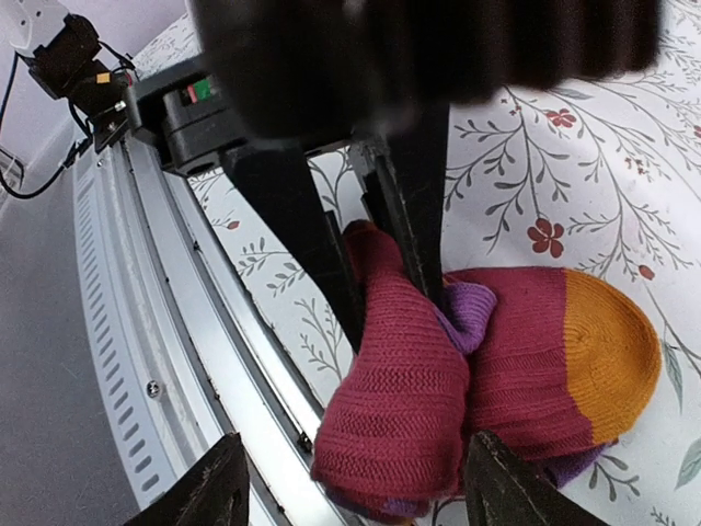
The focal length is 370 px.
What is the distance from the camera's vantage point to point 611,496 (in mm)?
95

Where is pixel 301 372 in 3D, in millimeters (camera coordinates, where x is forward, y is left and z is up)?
(160, 22, -49)

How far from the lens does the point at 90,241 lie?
27.2 centimetres

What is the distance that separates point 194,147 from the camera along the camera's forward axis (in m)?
0.081

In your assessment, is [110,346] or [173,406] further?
[110,346]

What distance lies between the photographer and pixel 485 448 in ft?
0.264

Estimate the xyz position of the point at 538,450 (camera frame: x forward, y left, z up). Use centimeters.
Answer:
(9.6, -5.8, -5.9)

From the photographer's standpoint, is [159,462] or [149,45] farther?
[149,45]

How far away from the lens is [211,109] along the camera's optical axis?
0.259 ft

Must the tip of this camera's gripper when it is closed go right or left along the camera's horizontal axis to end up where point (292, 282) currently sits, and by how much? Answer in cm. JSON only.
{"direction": "left", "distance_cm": 3.0}

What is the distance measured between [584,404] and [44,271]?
44.1 cm

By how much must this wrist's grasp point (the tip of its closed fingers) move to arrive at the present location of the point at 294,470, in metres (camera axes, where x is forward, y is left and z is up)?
(0.048, 0.026, -0.038)

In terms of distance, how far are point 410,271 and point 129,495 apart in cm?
20.2

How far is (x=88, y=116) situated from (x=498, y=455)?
0.517 m

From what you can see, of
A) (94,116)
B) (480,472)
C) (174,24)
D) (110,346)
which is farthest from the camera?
(174,24)

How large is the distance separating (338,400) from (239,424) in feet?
0.268

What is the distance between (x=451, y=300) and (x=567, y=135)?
11.5cm

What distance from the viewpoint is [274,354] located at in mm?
168

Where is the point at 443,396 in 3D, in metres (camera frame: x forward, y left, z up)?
(0.095, -0.025, -0.037)

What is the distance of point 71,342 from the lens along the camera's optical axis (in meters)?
0.229

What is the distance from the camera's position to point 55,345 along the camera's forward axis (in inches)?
9.32

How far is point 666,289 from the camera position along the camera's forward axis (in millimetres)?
116

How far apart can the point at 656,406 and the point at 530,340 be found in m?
0.064

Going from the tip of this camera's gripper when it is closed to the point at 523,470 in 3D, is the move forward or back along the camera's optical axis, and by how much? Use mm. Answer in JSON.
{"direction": "back", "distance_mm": 27}

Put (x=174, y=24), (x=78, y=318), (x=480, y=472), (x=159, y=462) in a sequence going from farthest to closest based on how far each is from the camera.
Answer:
(x=174, y=24), (x=78, y=318), (x=159, y=462), (x=480, y=472)

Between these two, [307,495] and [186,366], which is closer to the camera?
[307,495]

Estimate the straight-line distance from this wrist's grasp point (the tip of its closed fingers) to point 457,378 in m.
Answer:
0.035
